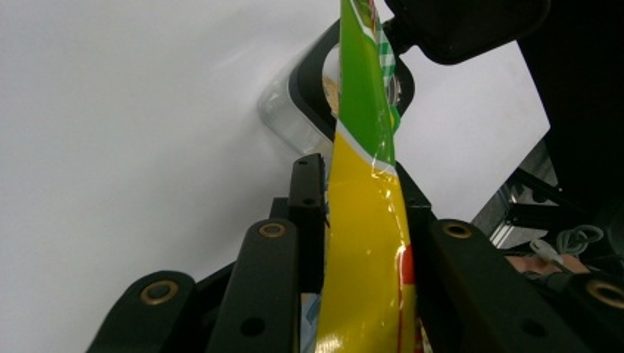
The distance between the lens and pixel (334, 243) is 7.4 cm.
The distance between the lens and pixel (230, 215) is 24.6 cm.
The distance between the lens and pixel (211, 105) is 24.0 cm.
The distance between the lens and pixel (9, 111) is 18.9 cm.
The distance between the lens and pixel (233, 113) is 24.7 cm.
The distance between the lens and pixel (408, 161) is 32.3 cm.
